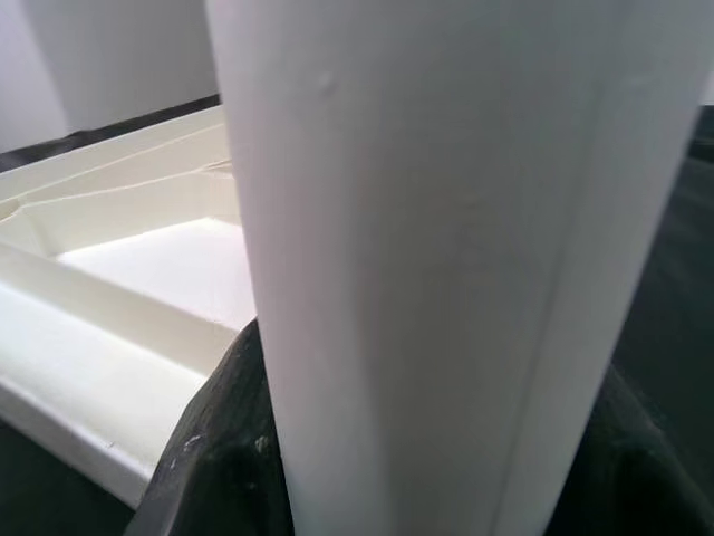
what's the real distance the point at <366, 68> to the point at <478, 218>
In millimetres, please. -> Roughly 19 mm
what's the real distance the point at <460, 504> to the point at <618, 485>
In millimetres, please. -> Roughly 20 mm
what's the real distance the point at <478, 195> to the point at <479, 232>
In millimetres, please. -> Roughly 4 mm
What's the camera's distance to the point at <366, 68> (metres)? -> Roughly 0.041 m
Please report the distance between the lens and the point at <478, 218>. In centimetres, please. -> Roughly 4.7 cm
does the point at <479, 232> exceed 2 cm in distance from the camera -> Yes
